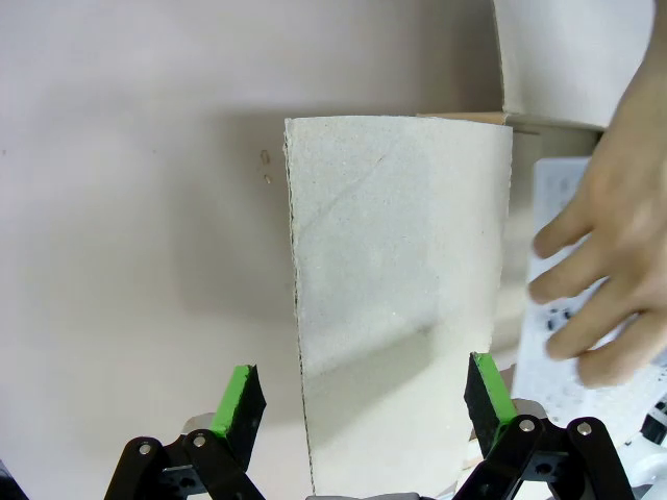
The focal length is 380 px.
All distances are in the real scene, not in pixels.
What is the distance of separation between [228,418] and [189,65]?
20.3 centimetres

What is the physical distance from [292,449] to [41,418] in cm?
23.3

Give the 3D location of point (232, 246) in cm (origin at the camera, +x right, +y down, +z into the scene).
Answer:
(-6.7, -0.6, 24.6)

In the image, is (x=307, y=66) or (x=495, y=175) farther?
(x=307, y=66)

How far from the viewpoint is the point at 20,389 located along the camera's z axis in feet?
0.73

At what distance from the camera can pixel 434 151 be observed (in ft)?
0.46

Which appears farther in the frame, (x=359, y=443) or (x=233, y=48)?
(x=233, y=48)

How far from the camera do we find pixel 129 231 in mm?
223

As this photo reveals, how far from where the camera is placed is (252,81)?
218 millimetres

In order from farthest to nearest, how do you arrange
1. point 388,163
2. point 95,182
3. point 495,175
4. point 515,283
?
1. point 515,283
2. point 95,182
3. point 495,175
4. point 388,163

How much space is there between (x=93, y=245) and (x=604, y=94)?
0.35 m

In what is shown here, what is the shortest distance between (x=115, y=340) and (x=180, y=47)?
20.6 centimetres

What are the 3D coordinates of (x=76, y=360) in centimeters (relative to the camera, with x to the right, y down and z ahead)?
(-19.6, 8.0, 23.4)

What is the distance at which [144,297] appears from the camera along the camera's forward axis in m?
0.24

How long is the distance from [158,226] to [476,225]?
0.623ft

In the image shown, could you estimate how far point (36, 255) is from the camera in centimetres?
20.5

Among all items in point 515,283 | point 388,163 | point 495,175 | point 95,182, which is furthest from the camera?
point 515,283

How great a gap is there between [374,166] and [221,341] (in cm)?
18.9

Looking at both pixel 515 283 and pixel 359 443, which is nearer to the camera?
pixel 359 443

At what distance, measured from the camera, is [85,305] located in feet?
0.74

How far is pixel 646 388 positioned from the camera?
0.33m

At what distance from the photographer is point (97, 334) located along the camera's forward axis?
0.23 metres

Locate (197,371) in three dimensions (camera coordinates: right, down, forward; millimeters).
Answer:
(-103, 88, 265)
